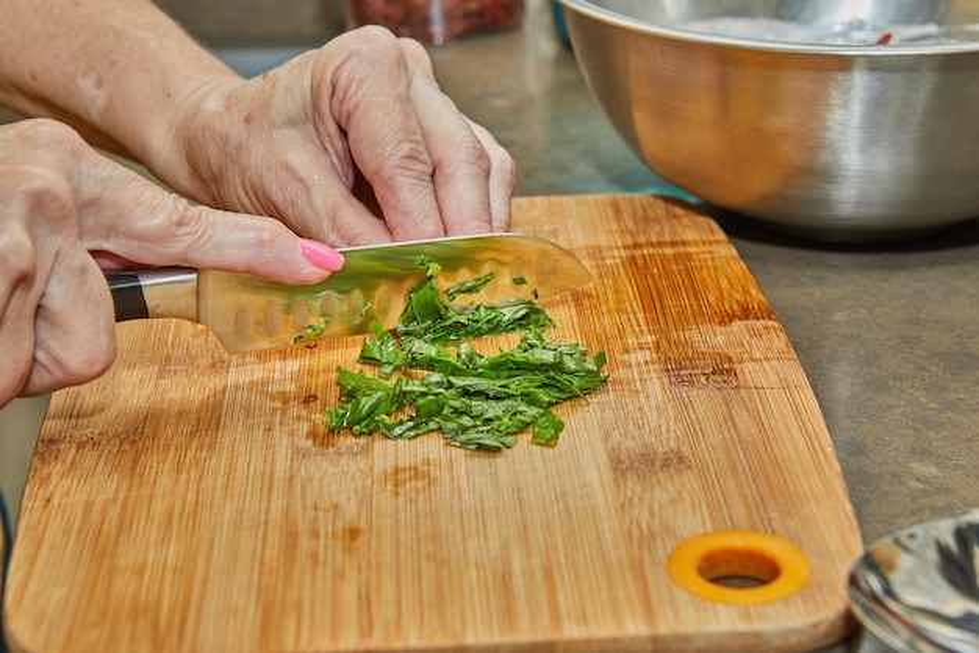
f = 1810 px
The actual distance between the knife handle at pixel 154,292 and the orange grommet hole at pixel 738,567 is close to 208 millimeters.
From where the picture was taken, the orange grommet hole at pixel 738,567 is about 521 millimeters away.
